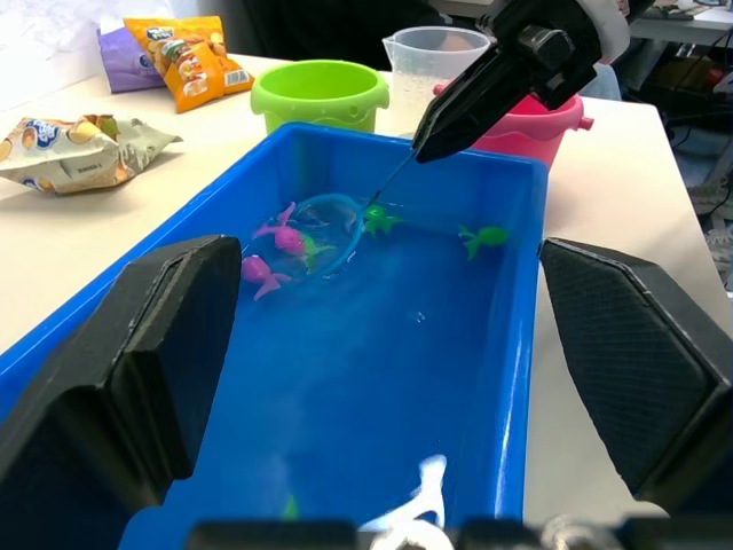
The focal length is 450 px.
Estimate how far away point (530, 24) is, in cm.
20.6
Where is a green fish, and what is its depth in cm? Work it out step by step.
Position in the image: (489, 235)
Opposite edges: (464, 243), (500, 228)
Apparent span = √((500 - 464)² + (243 - 228)²) = 39 px
Physical span ≈ 2.7 cm
Depth = focal length · physical span / apparent span = 450 · 2.7 / 39 = 31.2 cm
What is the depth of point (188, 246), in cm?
7.7
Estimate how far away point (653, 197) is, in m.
0.424
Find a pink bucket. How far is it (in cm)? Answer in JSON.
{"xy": [530, 131], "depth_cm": 31.7}
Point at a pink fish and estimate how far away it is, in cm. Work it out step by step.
Position in the image: (255, 272)
Opposite edges: (255, 256), (273, 289)
Apparent span = √((273 - 255)² + (289 - 256)²) = 38 px
Physical span ≈ 2.4 cm
Depth = focal length · physical span / apparent span = 450 · 2.4 / 38 = 28.4 cm
